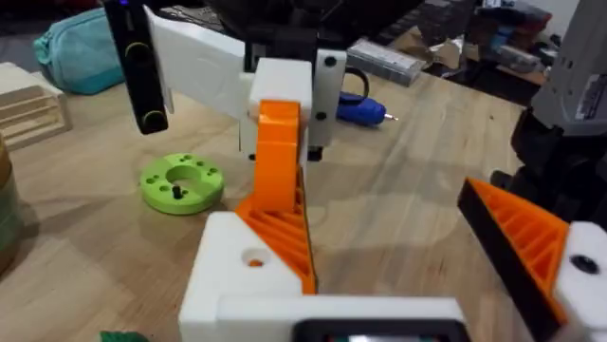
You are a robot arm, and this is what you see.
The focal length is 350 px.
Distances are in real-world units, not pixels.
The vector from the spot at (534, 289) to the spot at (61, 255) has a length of 0.349 meters.
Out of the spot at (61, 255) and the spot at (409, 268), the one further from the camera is the spot at (409, 268).
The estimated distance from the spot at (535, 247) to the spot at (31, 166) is 0.465 meters.
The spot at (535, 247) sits 0.121 meters from the camera.
